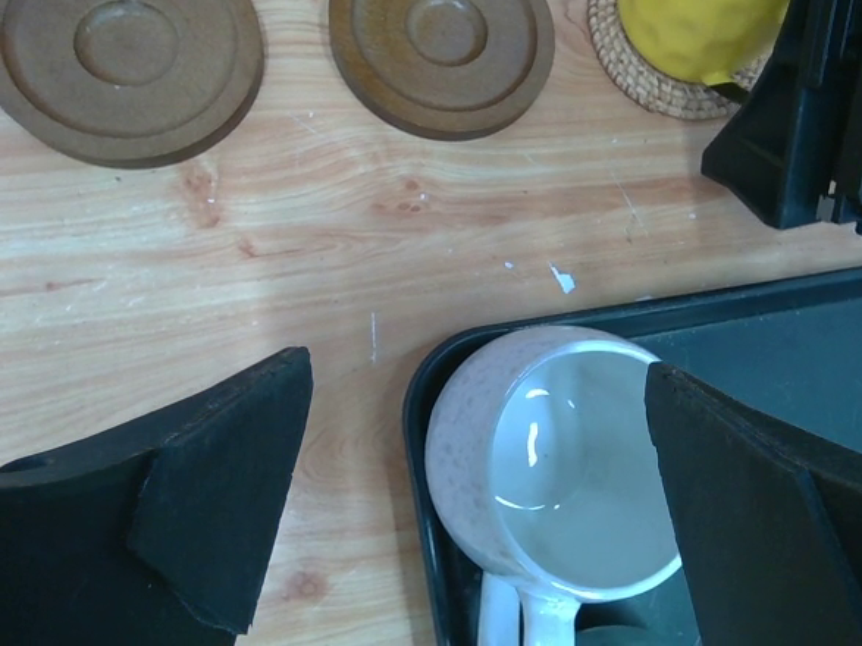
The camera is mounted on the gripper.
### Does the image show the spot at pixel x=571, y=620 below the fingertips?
yes

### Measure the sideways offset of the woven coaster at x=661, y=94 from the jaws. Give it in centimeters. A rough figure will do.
right: 9 cm

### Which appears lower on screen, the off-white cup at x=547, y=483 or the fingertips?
the off-white cup at x=547, y=483

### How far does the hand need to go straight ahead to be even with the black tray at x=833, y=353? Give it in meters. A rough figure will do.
about 0.09 m

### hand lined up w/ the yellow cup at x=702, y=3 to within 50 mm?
no

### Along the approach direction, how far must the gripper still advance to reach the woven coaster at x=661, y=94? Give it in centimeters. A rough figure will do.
about 19 cm

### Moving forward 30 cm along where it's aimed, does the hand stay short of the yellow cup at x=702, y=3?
no

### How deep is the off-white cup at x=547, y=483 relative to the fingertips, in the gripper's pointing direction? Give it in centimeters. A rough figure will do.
about 2 cm

